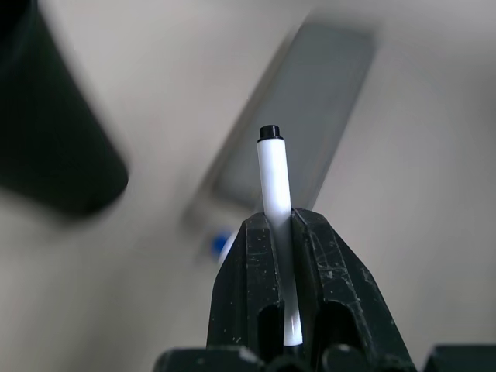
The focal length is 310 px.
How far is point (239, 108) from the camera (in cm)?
20.6
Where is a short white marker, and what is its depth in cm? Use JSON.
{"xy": [273, 181], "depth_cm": 9.5}
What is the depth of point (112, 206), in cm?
17.5
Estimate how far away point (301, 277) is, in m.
0.075
